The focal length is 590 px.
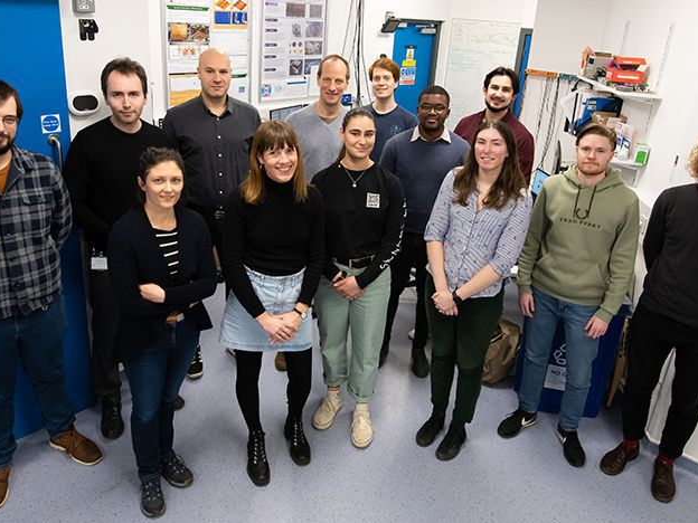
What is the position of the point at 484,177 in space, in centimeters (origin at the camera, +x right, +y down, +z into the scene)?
(55, -34, 239)

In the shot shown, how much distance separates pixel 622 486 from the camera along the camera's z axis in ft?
8.68

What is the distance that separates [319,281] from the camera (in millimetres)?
2403

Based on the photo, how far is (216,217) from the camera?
112 inches

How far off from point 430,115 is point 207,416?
1813 mm

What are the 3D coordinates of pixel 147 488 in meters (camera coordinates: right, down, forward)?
(-0.79, 0.89, 2.31)

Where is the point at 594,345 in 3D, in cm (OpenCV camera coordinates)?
(109, 38, 263)

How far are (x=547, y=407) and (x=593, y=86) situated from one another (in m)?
2.23

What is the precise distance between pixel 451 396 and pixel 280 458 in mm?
1012

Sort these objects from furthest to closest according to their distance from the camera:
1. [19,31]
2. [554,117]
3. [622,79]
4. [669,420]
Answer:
[554,117], [622,79], [669,420], [19,31]

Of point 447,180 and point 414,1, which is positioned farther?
point 414,1

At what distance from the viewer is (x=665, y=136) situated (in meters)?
3.19

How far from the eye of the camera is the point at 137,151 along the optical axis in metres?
2.41

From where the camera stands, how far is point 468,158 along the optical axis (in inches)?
95.0

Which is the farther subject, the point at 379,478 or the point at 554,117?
the point at 554,117

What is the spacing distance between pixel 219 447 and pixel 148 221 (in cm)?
122

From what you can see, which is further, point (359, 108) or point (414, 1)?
point (414, 1)

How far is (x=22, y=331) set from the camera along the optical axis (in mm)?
2183

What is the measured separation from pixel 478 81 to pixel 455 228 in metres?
4.78

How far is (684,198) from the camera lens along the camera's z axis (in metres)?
2.32

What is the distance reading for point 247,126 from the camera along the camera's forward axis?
2892 millimetres

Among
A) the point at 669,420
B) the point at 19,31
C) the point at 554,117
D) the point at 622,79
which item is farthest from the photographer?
the point at 554,117

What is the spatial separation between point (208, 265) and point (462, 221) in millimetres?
1020
